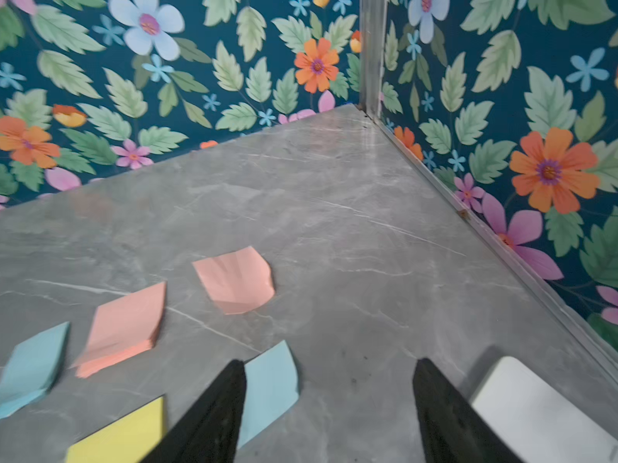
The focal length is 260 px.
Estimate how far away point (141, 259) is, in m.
0.34
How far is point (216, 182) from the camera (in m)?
0.42
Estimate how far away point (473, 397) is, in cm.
21.6
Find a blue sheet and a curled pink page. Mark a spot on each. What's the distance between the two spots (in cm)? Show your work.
Blue sheet: pixel (35, 362), depth: about 26.8 cm
Curled pink page: pixel (236, 274), depth: about 30.8 cm
Gap across the image: about 21.0 cm
Depth gap = 30.8 - 26.8 = 4.0 cm
Distance = sqrt(gap across the image^2 + depth gap^2) = sqrt(21.0^2 + 4.0^2) = 21.4 cm
